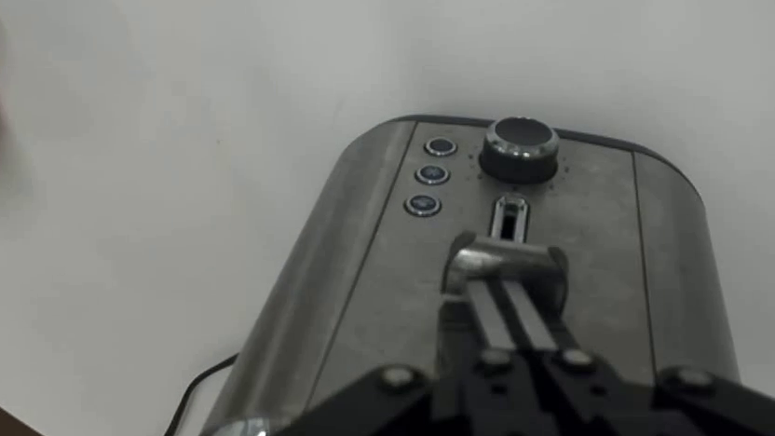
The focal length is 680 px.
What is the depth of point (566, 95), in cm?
27.2
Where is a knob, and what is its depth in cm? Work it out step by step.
Location: (520, 148)
Endpoints: (483, 148), (557, 152)
Apparent size = √((557 − 483)² + (152 − 148)²) = 74 px
True size ≈ 2.5 cm
Depth = focal length × true size / apparent size = 680 × 2.5 / 74 = 23.0 cm
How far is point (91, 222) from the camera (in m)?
0.382
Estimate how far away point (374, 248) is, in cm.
21.1
